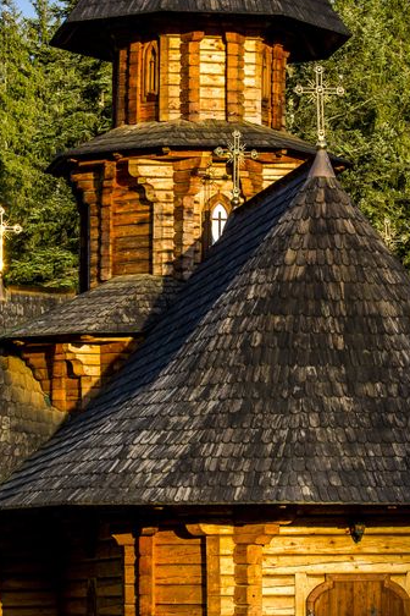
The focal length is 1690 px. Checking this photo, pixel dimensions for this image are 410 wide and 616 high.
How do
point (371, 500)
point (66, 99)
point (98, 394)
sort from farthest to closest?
point (66, 99) > point (98, 394) > point (371, 500)

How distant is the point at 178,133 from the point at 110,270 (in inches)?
76.6

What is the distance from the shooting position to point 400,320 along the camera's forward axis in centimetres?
1534

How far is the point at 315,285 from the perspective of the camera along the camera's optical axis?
15.4m

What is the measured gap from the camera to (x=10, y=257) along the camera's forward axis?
122 ft

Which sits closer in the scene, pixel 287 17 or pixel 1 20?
pixel 287 17

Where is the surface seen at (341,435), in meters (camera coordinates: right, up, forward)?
(1.15, -1.08, 14.32)

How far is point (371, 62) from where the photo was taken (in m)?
38.0

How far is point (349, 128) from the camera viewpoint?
3754 centimetres

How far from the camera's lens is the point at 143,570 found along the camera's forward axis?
49.1 feet

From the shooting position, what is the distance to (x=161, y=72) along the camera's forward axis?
2109cm

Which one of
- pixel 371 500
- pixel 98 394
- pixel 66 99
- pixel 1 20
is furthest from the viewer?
pixel 1 20

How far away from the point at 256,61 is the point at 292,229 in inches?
232

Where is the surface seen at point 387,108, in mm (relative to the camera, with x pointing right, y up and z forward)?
(4283, 4682, 39503)

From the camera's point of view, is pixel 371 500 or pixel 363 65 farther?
pixel 363 65

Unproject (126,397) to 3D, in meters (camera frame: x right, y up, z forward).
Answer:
(-0.75, -0.85, 16.10)

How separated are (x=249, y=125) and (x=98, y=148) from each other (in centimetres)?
192

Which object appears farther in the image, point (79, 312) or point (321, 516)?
point (79, 312)

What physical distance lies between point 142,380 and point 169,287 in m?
3.90

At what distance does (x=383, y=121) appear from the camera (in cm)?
3852

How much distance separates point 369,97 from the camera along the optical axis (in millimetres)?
37101

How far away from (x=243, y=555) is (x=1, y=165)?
2849 centimetres

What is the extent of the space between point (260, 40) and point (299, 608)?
885 centimetres
